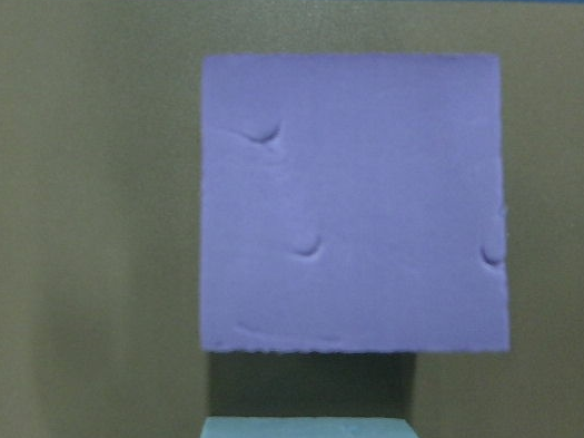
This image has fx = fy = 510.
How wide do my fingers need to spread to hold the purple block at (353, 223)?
Roughly 6.0 cm

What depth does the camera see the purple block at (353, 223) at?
Roughly 10.2 cm

